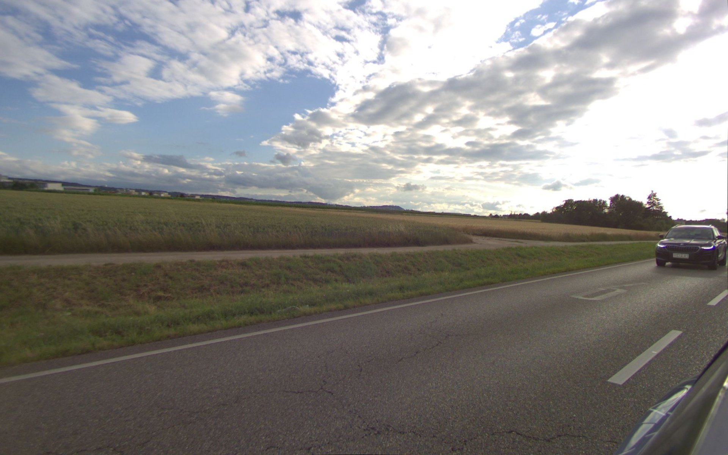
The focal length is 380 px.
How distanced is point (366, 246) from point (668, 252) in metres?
12.2

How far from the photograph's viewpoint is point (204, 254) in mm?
12118

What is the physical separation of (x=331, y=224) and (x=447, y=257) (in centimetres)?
756

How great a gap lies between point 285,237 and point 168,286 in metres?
7.68

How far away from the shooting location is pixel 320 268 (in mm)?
11106

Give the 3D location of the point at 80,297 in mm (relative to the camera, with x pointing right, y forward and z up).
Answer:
(-5276, 7114, -1356)

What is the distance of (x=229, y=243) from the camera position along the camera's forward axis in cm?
1377

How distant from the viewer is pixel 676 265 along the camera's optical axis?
1502 cm

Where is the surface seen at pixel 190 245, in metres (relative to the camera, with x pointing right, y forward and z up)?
(-5.77, 12.92, -0.72)

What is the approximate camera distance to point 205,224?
15235 millimetres

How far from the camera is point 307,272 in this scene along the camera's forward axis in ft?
35.0

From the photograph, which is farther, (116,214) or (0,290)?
(116,214)

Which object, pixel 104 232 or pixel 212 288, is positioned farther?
pixel 104 232

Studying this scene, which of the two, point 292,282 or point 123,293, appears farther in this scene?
point 292,282

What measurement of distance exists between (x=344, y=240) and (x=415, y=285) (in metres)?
7.94

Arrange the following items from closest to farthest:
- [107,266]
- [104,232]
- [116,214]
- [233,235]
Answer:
[107,266] → [104,232] → [233,235] → [116,214]

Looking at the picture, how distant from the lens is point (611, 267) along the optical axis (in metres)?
14.1

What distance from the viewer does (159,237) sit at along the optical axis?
12.5m

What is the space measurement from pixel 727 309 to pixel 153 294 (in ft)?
35.7

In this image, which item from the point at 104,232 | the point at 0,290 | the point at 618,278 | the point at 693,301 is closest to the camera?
the point at 0,290

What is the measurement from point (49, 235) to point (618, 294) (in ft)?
48.5

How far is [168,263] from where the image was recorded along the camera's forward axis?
9257mm

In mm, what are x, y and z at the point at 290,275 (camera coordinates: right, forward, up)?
(-1845, 10158, -1351)
